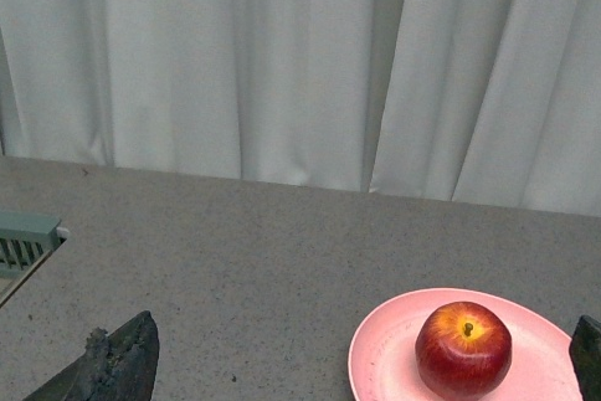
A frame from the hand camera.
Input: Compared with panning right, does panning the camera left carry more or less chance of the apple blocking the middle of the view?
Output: less
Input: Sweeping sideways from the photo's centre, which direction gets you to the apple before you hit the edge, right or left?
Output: right
